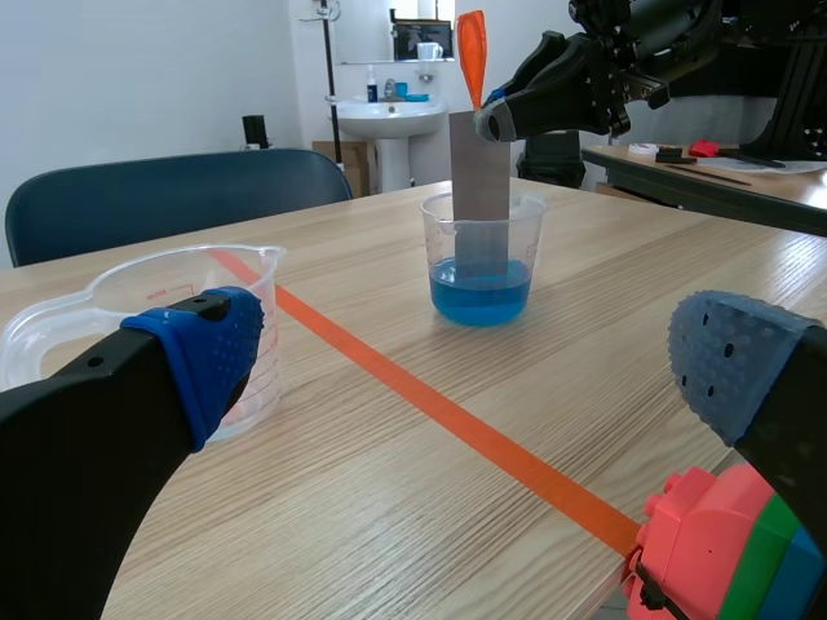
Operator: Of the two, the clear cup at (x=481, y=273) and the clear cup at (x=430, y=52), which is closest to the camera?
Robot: Pretty sure it's the clear cup at (x=481, y=273).
